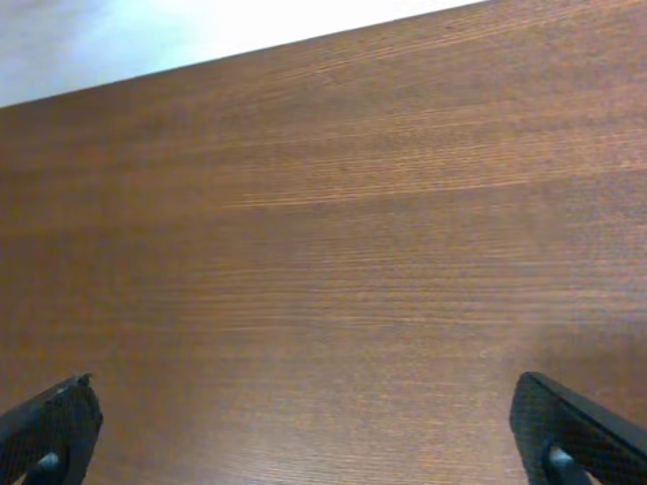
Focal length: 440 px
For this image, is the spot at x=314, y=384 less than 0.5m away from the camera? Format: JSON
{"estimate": true}
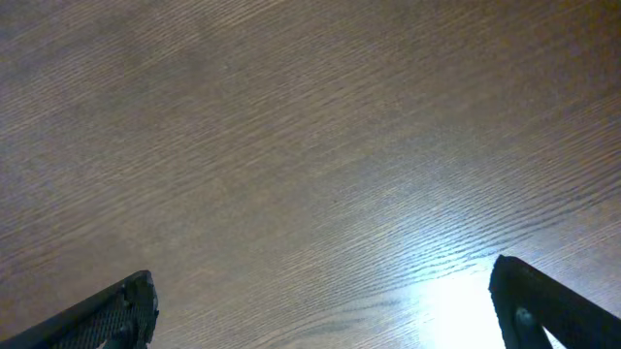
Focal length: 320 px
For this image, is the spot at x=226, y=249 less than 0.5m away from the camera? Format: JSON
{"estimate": true}
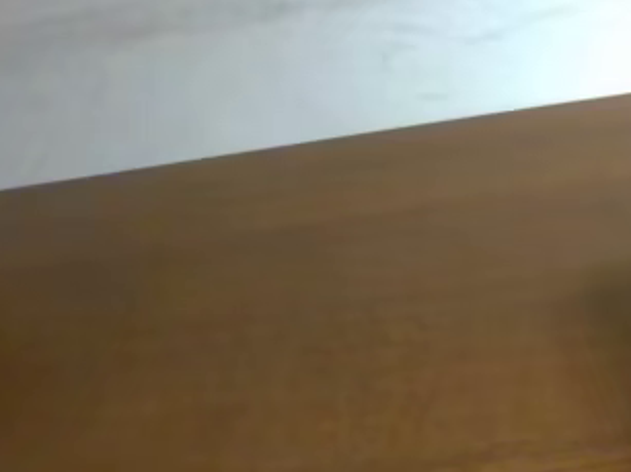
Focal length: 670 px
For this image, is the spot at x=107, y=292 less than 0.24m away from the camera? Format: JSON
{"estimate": false}
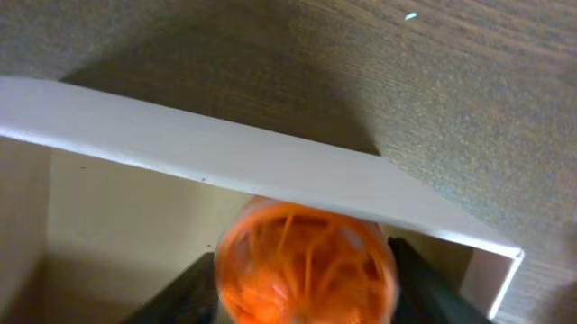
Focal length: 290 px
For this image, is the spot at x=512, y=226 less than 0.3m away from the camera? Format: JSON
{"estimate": true}
